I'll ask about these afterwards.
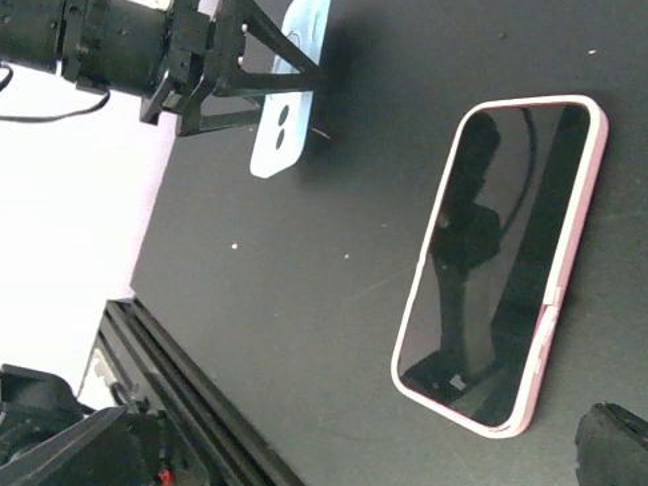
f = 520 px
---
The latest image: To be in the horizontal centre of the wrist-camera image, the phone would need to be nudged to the left.
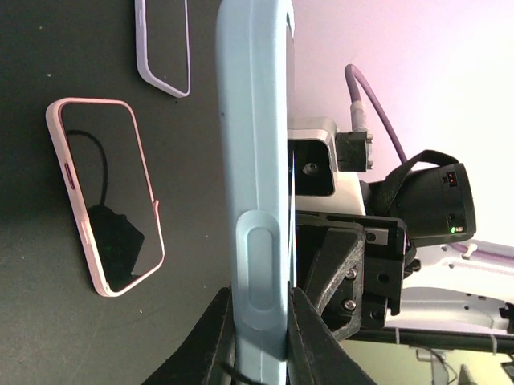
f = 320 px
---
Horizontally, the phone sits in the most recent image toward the left.
